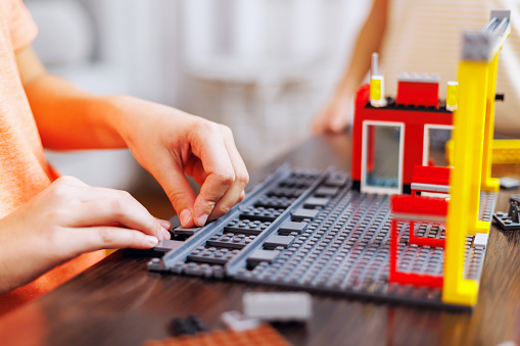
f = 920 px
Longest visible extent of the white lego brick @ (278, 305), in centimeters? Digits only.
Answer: 3.2
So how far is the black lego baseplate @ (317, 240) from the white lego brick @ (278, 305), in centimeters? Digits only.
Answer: 8.6
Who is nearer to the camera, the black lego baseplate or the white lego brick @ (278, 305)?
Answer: white lego brick
